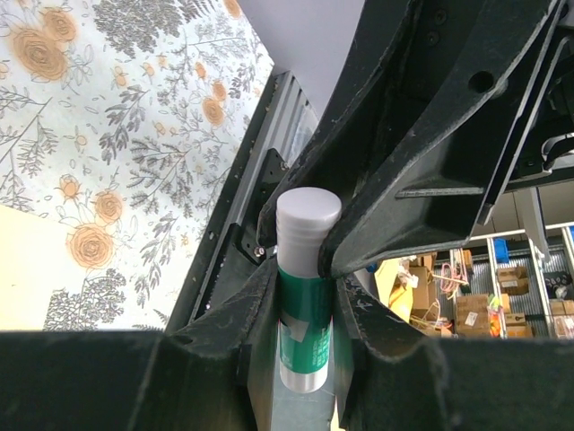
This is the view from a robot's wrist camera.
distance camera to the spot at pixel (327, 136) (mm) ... 136
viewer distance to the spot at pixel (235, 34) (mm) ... 621
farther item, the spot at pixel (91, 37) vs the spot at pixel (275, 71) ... spot at pixel (275, 71)
